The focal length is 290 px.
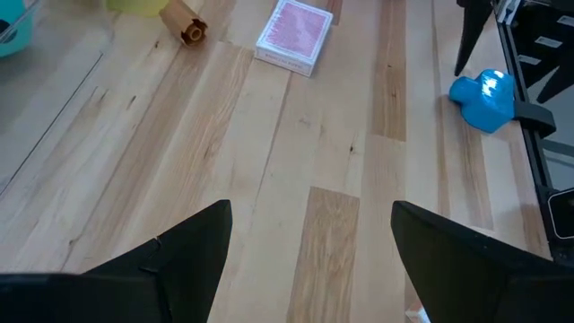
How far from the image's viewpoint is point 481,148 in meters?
0.31

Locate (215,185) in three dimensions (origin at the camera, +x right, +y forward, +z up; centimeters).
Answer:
(-6.3, 24.9, -1.8)

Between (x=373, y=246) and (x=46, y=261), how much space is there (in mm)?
248

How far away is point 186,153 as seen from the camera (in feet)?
0.85

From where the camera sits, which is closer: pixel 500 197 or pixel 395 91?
pixel 500 197

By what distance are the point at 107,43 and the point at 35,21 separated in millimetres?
76

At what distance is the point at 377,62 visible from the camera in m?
0.35

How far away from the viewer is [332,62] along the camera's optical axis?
0.34 metres

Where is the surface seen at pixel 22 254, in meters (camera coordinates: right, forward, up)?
(-0.189, 0.204, -0.064)

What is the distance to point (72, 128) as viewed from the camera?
0.25 meters

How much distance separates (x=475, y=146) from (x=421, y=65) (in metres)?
0.12

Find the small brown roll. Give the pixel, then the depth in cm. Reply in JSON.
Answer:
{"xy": [186, 21], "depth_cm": 29.2}

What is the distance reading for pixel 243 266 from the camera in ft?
0.73

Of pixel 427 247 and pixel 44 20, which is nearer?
pixel 427 247

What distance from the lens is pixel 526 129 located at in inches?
13.28

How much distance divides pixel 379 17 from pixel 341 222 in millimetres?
296

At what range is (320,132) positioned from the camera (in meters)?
0.29

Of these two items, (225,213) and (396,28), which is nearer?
(225,213)
